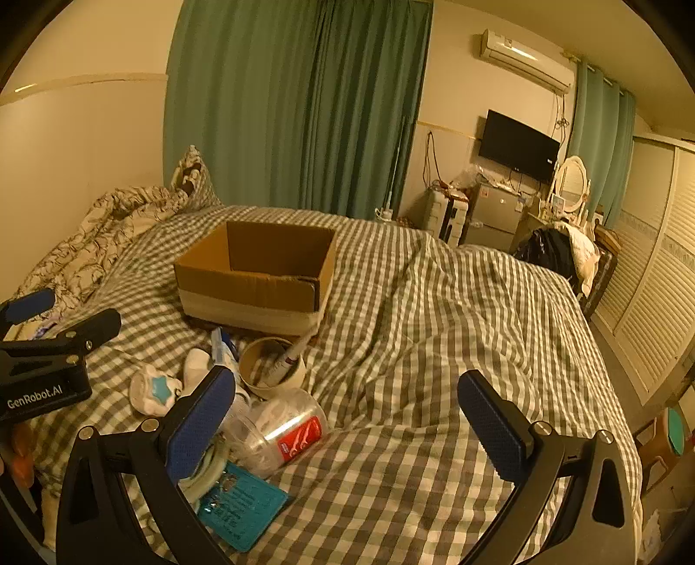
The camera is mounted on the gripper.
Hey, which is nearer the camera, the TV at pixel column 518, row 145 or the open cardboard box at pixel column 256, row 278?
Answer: That would be the open cardboard box.
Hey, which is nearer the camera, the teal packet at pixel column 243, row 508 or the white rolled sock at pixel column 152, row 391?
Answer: That would be the teal packet.
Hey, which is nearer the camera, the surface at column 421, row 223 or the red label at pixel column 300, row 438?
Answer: That would be the red label at pixel column 300, row 438.
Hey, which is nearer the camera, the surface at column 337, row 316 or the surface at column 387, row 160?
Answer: That would be the surface at column 337, row 316.
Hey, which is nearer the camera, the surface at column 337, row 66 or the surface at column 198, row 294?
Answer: That would be the surface at column 198, row 294.
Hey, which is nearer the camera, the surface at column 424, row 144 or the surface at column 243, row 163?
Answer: That would be the surface at column 243, row 163.
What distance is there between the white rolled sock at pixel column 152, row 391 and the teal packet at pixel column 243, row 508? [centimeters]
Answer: approx 13.2 cm
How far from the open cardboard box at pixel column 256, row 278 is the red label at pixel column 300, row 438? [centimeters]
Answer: Straight line: 19.3 cm.
